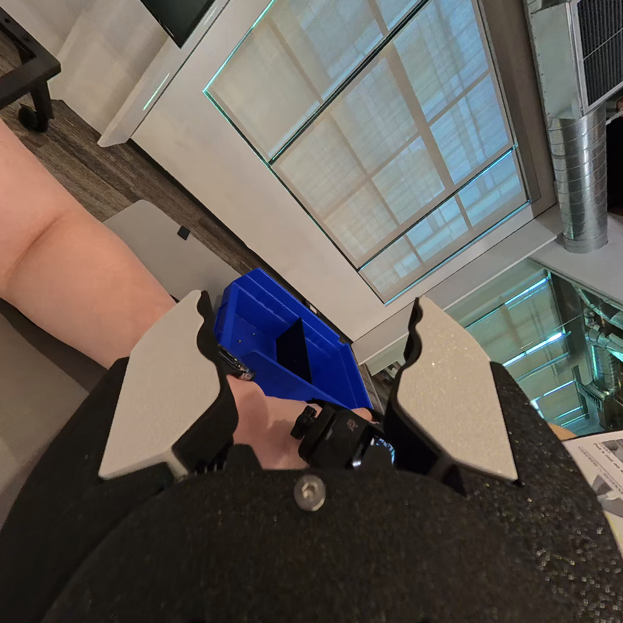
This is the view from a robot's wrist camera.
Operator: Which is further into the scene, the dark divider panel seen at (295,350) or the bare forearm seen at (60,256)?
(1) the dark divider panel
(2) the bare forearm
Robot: (1)
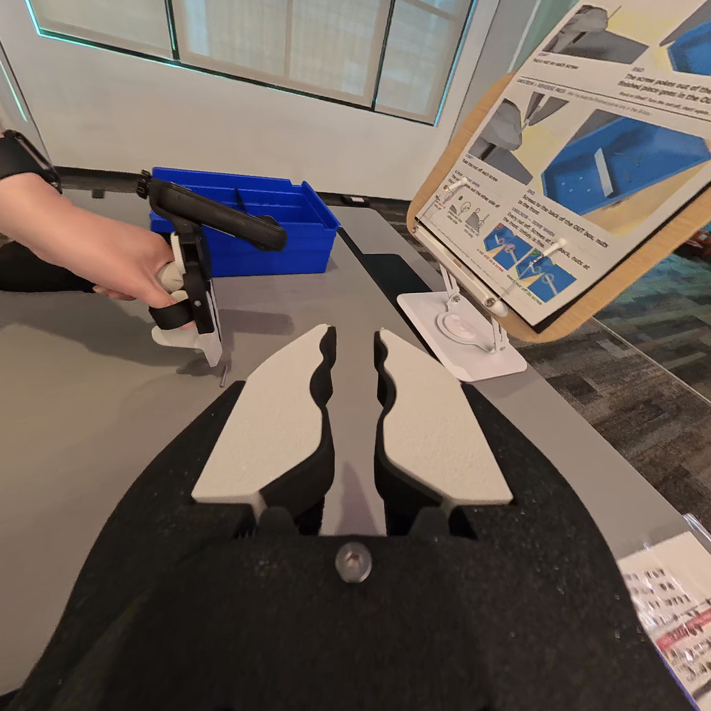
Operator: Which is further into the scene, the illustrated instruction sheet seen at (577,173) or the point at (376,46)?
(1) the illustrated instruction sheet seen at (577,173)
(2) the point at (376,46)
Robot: (2)
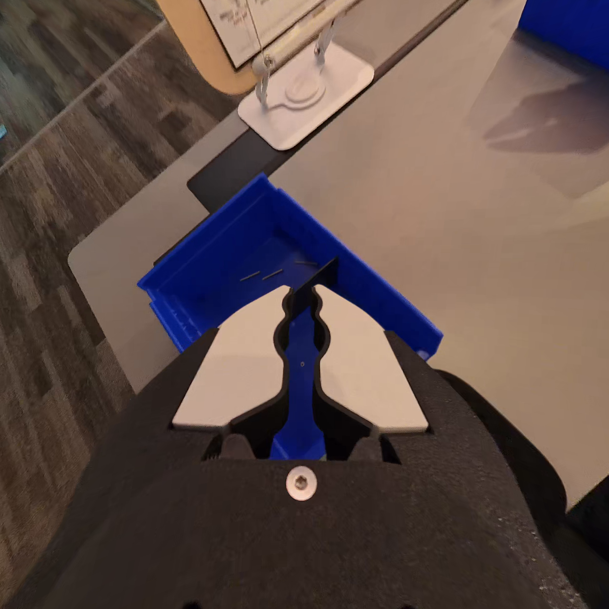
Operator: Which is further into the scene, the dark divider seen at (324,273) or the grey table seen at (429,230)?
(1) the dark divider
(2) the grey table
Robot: (2)
